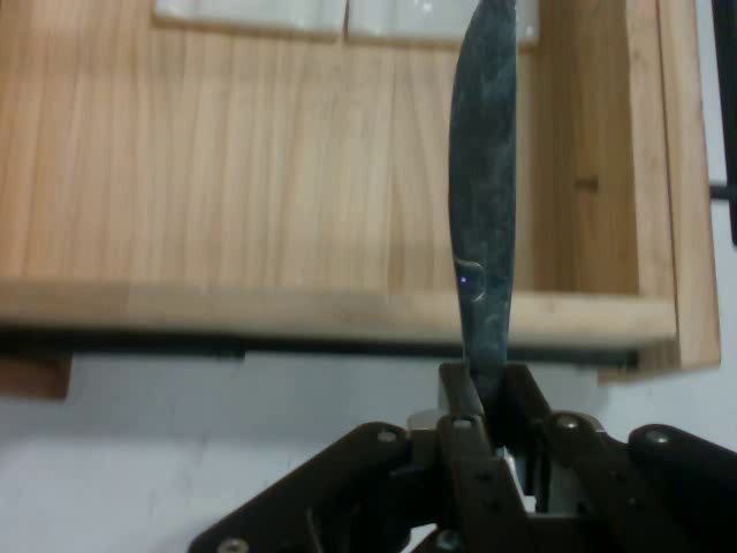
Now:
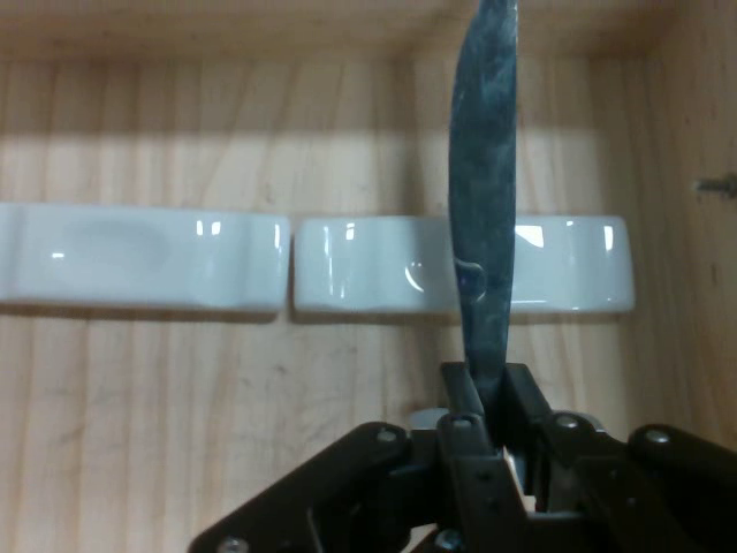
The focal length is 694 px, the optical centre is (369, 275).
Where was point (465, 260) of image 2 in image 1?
moved
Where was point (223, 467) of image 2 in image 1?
[305, 112]
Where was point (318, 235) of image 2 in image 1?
out of view
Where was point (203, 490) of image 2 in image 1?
[293, 123]
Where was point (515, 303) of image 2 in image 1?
hidden
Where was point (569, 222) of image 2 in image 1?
out of view
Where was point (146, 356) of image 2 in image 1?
[265, 55]
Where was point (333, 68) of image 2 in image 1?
out of view
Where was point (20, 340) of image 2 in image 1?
[197, 42]
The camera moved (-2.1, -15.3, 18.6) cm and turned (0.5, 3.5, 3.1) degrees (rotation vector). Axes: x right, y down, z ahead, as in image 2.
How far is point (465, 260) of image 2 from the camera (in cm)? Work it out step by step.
In image 1: it moved, so can't triangulate
Depth ≈ 18.3 cm
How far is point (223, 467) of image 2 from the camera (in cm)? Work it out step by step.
In image 1: (305, 112)
Lens distortion: small
With the camera's turn undone = (305, 112) rotated by (-0.5, -3.5, -3.1) degrees = (253, 122)
Shift in y = 122 − 467 = -345 px
Pixels from centre = 122 − 275 = -153 px
Depth = (focal length × move down − pixels from centre × move ahead) ÷ shift = (694 × (-15.3) − (-153) × 18.6) ÷ (-345) = (-10618.2 − (-2845.8)) ÷ (-345) = -7772.4 ÷ (-345) = 22.5 cm
